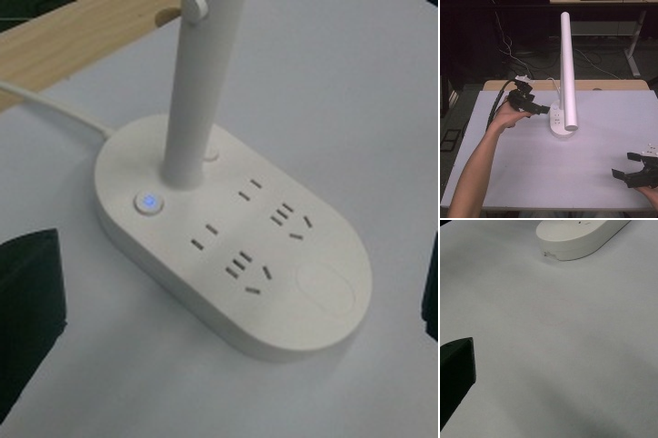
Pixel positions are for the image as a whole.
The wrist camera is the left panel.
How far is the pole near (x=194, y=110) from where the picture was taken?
Its depth is about 7.0 inches.
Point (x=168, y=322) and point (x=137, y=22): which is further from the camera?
Point (x=137, y=22), by depth.
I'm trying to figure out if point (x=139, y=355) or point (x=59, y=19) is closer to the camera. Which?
Going with point (x=139, y=355).
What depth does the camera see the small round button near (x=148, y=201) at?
Close to 8.6 inches.
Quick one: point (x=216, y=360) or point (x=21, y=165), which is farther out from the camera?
The farther one is point (x=21, y=165).
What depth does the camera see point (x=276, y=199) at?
9.5 inches or so.
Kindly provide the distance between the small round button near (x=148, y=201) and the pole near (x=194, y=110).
Just about 2.5 inches.
